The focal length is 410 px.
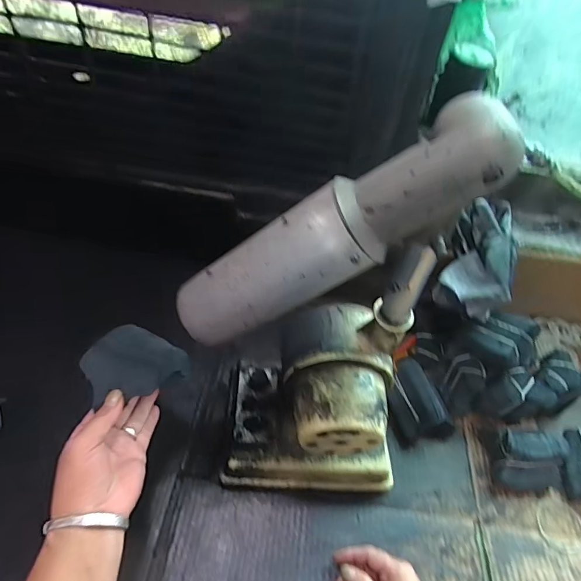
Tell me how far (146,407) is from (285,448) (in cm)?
17.7

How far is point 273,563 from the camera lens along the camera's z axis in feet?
1.583

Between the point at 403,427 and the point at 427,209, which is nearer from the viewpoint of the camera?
the point at 427,209

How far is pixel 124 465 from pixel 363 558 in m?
0.283

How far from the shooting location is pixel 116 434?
0.404m

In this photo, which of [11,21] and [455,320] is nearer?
[11,21]

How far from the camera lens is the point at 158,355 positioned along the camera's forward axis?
0.409 metres

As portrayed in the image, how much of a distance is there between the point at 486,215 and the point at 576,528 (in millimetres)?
424

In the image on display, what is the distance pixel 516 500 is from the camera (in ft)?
1.776

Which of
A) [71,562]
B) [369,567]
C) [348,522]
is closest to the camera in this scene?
[71,562]

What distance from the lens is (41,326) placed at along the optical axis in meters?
0.843

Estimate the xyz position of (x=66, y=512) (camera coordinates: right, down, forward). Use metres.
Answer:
(-0.181, 0.179, 0.333)

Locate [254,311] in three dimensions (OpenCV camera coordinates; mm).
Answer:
(-27, 16, 314)

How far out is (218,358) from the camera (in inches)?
24.92

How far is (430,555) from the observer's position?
0.496 m

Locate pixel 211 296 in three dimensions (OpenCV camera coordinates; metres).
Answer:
(-0.061, 0.005, 0.318)

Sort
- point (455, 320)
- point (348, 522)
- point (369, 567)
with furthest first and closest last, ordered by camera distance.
point (455, 320) → point (348, 522) → point (369, 567)

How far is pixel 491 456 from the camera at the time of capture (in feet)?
1.915

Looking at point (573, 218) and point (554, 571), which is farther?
point (573, 218)

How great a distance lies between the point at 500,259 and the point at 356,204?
1.227 feet

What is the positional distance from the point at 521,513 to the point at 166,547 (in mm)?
447

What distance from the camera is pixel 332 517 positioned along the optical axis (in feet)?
1.690

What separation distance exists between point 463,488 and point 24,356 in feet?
2.651
